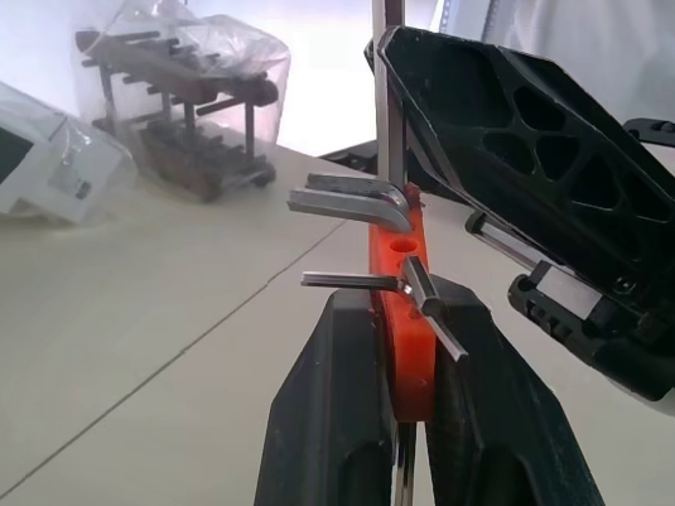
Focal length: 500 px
(1) Please report the distance between the lens and the hex key holder at (400, 316). A rough figure will do.
Solution: 8 cm.
(2) Please report the distance between the lens and the spot at pixel (254, 58). A rough figure will do.
Solution: 51 cm.
(3) Please report the distance between the lens and the spot at pixel (115, 205). A rough figure will do.
Solution: 46 cm.
(4) Please report the distance between the lens and the spot at pixel (18, 149). A rough figure will do.
Solution: 36 cm.
